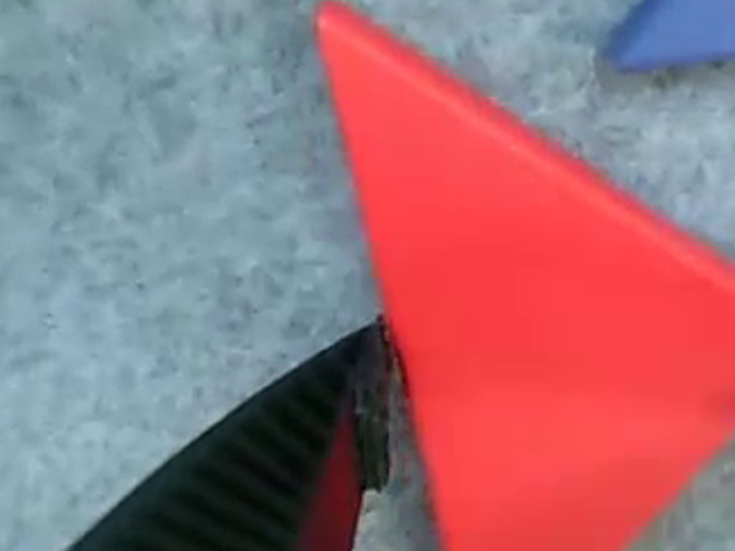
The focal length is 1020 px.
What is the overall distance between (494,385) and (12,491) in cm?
7.0

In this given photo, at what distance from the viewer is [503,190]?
0.107 meters

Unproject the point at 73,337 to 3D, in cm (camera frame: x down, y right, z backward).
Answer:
(0.8, -3.7, -13.4)

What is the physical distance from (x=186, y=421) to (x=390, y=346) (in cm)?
3.2

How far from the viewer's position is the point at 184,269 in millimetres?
128

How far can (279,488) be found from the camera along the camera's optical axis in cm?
10.2

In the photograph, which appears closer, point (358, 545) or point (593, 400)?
point (593, 400)

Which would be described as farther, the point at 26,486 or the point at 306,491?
the point at 26,486

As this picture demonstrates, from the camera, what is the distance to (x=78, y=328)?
5.25 inches

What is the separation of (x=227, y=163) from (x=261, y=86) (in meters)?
0.010

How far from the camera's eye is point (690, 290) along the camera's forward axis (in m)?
0.110

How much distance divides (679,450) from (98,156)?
0.251 ft

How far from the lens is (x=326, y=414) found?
11.2 cm

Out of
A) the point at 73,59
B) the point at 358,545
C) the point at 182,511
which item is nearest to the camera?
the point at 182,511

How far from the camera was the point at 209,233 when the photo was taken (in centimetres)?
12.5

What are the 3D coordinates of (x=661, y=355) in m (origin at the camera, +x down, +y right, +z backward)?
(0.009, 0.033, -0.114)

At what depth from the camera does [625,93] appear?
0.112m

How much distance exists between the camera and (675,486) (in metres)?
0.121

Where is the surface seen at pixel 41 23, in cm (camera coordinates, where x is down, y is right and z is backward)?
(-2.8, -3.6, -11.6)

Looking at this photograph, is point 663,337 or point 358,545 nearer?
point 663,337

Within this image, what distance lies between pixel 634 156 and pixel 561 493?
4.1cm

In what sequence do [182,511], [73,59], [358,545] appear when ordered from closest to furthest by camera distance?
[182,511], [73,59], [358,545]

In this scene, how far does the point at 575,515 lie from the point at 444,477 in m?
0.017
